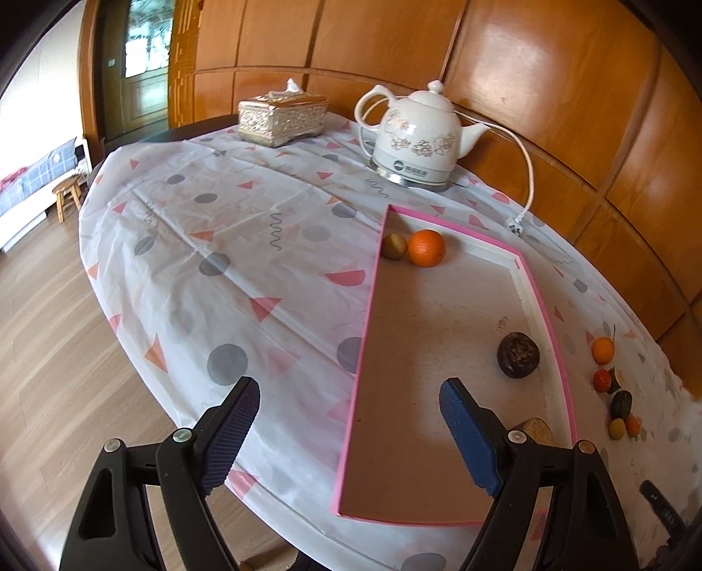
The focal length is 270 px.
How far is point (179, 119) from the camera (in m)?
1.499
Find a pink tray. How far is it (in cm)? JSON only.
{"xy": [437, 324], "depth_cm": 22.2}
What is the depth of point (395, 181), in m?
0.415
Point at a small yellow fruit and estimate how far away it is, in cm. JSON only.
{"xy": [393, 246], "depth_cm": 25.3}
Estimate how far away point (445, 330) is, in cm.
21.9
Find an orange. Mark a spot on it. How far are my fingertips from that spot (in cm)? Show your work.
Where the fingertips would meet: at (347, 376), depth ≈ 13.1 cm
Orange: at (425, 248), depth ≈ 24.5 cm
Forward = object depth − fingertip depth = 24.5 − 13.1 = 11.4 cm
Right of the fingertips ≈ 7.3 cm
Down from the fingertips ≈ -8.9 cm
Total distance = √(forward² + right² + down²) = √(11.4² + 7.3² + (-8.9)²) = 16.2 cm
